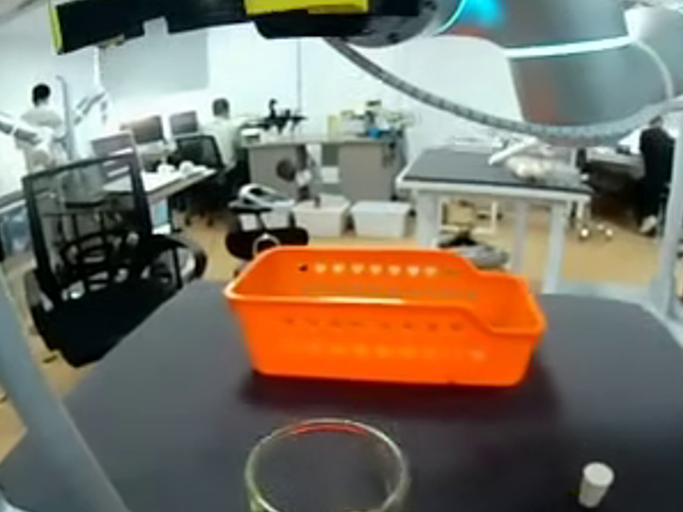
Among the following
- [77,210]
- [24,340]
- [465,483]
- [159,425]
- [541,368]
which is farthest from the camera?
[77,210]

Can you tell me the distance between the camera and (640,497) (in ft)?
0.907

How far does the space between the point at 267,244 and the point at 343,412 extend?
4.688ft

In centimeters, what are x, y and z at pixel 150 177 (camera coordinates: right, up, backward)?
(-90.3, 40.2, -219.9)

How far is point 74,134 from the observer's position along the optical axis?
2673 mm

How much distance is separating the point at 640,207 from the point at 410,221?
232.0 cm

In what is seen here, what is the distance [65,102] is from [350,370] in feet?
9.611

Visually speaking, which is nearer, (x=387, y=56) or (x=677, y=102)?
(x=677, y=102)

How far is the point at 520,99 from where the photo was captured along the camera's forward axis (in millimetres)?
352

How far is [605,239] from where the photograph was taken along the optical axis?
12.350 ft

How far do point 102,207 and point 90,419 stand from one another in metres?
1.445

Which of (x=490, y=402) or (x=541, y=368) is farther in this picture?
(x=541, y=368)

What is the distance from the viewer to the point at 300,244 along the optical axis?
1.846 m

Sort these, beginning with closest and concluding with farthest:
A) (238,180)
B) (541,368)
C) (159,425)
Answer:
(159,425) < (541,368) < (238,180)

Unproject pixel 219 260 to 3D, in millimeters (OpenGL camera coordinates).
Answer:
(-829, -15, -3275)

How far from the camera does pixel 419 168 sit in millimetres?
1951

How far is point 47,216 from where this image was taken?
55.89 inches

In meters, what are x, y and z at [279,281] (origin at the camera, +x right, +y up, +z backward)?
(-0.071, -0.028, -0.558)

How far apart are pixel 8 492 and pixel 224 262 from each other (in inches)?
115.89

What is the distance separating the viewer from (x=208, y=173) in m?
2.275

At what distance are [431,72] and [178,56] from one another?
9.447 feet

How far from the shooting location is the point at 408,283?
1.795 feet

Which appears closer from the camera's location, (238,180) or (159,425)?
(159,425)
